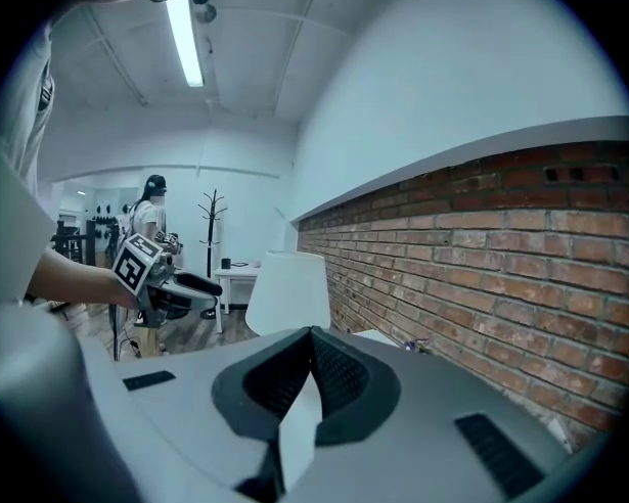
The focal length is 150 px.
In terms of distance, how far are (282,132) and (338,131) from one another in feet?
5.885

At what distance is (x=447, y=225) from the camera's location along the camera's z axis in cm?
41.6

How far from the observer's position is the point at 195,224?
1.823 meters

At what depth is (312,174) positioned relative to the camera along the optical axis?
132.8cm

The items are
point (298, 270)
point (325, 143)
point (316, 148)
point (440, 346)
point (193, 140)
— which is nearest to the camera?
point (298, 270)

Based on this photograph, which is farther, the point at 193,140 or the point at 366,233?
the point at 193,140

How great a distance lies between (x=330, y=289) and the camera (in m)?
1.164

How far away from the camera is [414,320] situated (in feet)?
1.641

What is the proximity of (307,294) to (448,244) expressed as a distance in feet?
1.561

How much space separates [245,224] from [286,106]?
189.6cm

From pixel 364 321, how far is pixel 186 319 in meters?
2.140

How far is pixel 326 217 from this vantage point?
52.37 inches

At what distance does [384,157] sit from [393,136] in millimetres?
90

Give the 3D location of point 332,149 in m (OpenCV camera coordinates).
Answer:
(0.128, -0.705, 0.951)

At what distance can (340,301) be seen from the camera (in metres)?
1.024

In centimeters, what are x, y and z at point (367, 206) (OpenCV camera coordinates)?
(29.9, -25.6, 82.4)

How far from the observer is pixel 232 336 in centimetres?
148.4

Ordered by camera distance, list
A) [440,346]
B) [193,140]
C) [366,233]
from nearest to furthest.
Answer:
[440,346] → [366,233] → [193,140]

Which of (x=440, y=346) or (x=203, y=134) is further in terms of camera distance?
(x=203, y=134)

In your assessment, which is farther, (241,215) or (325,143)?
(241,215)

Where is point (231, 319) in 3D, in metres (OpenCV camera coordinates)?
(-1.114, 0.920, 1.844)

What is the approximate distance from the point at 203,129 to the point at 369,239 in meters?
2.894

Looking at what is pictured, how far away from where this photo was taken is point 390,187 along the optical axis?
2.187 feet
